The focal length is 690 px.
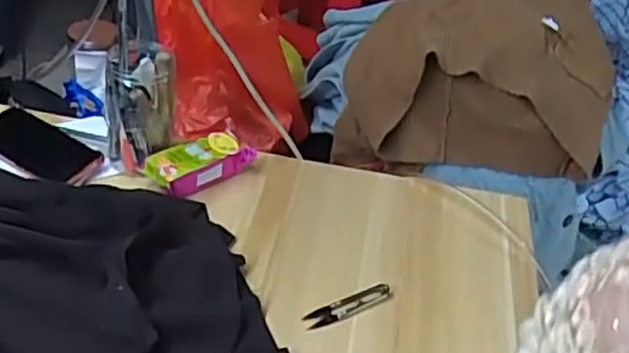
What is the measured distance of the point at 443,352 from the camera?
2.347ft

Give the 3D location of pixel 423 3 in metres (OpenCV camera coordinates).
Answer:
(0.157, -0.250, 0.990)

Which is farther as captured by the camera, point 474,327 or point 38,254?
point 474,327

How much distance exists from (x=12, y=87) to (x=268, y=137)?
0.415 metres

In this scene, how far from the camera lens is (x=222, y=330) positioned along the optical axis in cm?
68.6

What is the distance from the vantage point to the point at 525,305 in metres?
0.767

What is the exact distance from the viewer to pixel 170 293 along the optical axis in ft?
2.246

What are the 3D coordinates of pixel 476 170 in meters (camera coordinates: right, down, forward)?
(0.229, -0.009, 0.980)

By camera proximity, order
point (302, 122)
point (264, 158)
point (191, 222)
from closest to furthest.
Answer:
point (191, 222) → point (264, 158) → point (302, 122)

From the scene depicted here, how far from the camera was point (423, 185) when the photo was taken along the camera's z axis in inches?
35.97

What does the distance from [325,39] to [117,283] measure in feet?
2.213

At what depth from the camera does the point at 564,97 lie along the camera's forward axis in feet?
3.131

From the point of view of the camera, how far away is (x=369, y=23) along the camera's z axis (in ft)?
3.725

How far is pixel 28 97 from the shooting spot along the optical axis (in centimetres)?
107.7

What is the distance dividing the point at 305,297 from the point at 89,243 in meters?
0.230

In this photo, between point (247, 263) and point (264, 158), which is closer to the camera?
point (247, 263)

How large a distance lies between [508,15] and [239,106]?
423 millimetres

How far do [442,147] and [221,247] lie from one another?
37.8 centimetres

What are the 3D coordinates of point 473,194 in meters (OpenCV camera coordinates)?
(0.210, 0.024, 0.918)

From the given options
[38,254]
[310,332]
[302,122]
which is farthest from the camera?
[302,122]

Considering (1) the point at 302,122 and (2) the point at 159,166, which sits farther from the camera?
(1) the point at 302,122

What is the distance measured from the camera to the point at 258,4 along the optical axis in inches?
41.07

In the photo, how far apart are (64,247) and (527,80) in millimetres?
625
